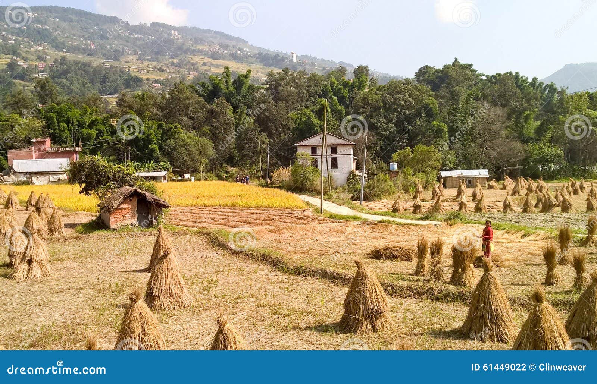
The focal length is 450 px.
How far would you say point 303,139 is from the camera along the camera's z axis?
57.1 m

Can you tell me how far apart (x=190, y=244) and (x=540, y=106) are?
63377mm

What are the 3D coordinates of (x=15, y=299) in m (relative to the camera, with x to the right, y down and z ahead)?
(-6.50, 2.48, 10.30)

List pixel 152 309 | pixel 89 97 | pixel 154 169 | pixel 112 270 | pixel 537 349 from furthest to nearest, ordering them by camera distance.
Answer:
pixel 89 97, pixel 154 169, pixel 112 270, pixel 152 309, pixel 537 349

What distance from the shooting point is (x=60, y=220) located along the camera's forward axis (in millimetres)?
17906

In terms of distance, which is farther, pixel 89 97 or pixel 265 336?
pixel 89 97

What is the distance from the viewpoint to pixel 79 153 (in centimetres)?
5322

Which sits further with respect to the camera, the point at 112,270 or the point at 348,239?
the point at 348,239

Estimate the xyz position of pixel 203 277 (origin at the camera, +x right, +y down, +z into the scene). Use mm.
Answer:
(-2590, 2325, 12242)

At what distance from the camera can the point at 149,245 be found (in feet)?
55.0

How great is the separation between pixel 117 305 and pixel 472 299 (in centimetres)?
726

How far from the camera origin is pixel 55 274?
1262cm

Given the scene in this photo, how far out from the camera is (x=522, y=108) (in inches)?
2315

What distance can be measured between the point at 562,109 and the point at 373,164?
30408 millimetres

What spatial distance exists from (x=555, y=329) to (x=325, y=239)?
1141 cm

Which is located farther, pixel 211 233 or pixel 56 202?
pixel 56 202

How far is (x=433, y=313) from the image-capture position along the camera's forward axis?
891 cm

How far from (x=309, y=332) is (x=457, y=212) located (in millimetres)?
15581

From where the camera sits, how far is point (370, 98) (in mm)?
58438

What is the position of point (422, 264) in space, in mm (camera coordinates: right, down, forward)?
(3181, 1861, 11508)

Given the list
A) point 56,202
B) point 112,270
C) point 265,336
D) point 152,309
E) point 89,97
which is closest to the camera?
point 265,336

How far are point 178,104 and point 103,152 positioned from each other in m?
12.4

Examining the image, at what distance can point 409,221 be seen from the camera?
21.5 metres
